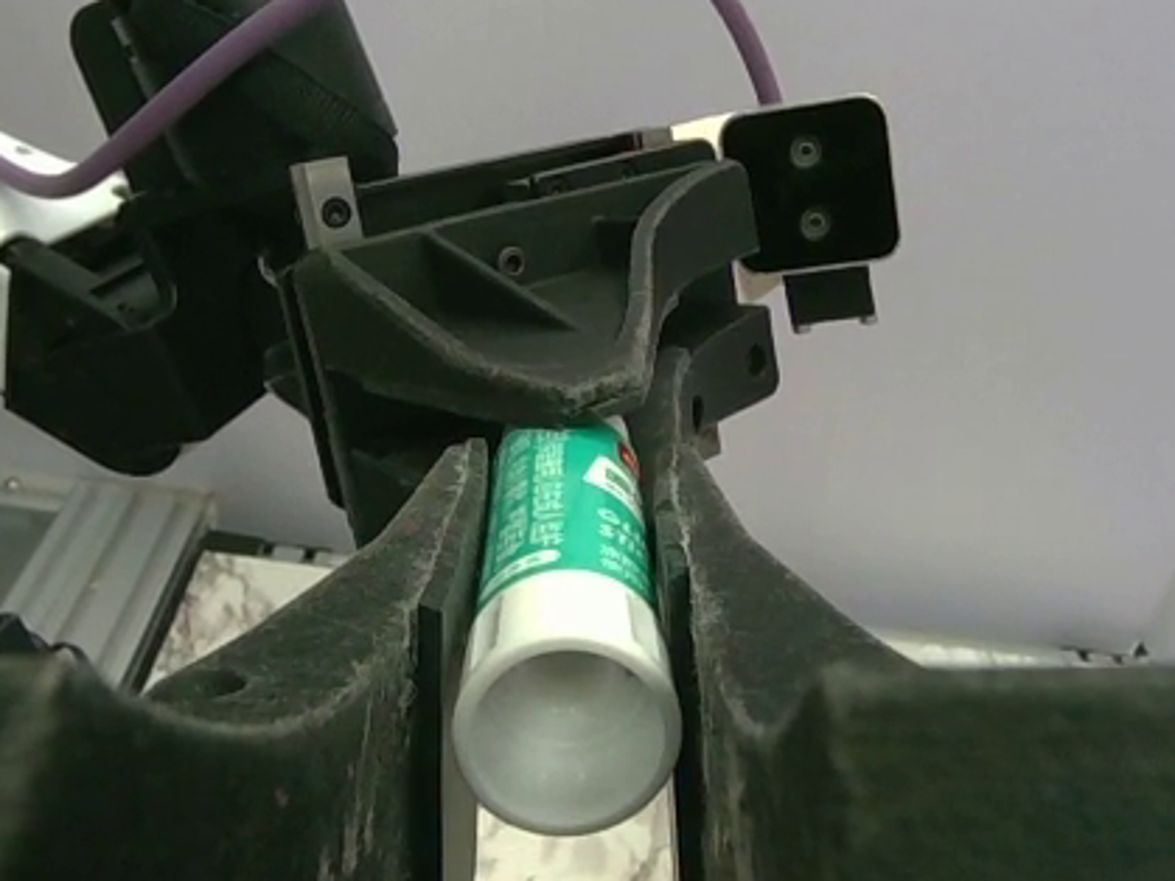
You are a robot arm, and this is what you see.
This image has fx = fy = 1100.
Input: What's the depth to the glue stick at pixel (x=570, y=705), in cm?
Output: 9.7 cm.
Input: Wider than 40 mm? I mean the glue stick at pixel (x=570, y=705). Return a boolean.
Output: False
